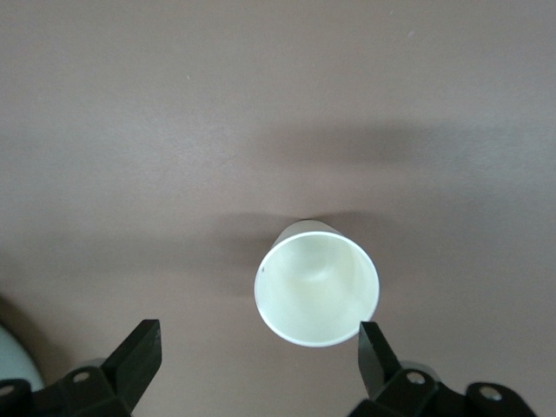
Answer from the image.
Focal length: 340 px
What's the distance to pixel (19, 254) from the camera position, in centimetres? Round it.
About 30 centimetres.
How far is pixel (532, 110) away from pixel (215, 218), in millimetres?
About 274 millimetres.
